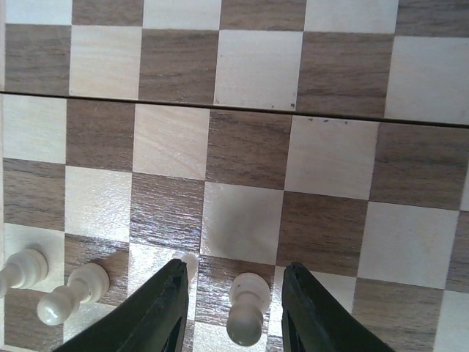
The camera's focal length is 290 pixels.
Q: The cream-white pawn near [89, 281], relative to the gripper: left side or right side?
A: left
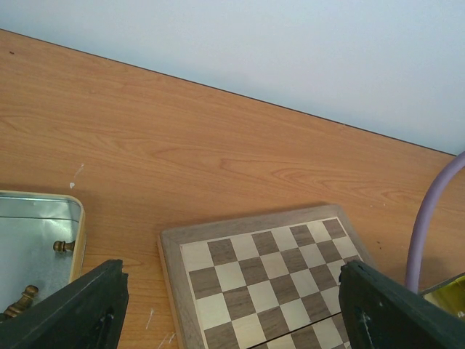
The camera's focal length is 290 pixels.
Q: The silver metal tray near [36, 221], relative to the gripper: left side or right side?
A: left
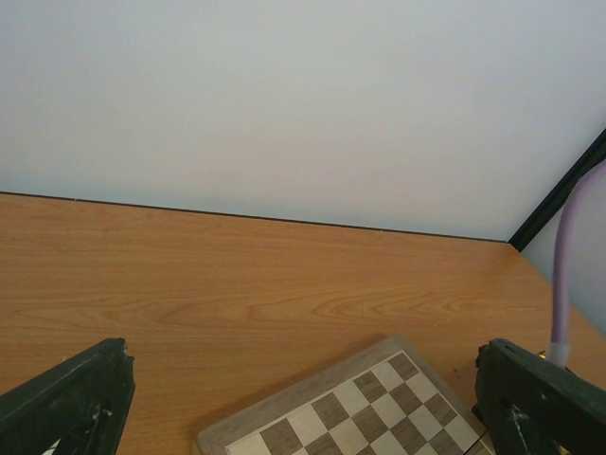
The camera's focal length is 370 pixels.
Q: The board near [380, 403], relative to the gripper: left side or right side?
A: right
